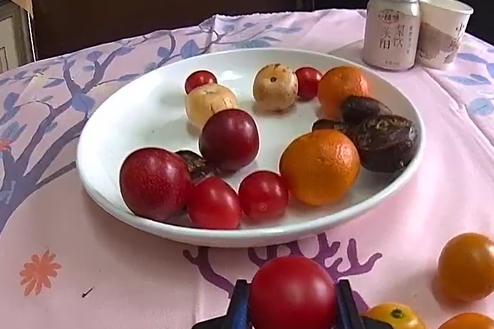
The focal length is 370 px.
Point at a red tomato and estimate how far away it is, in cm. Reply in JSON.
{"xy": [294, 310], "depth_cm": 10.7}
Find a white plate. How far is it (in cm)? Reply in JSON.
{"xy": [117, 142], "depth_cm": 26.3}
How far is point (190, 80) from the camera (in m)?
0.312
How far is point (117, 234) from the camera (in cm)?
21.4
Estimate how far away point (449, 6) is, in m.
0.389
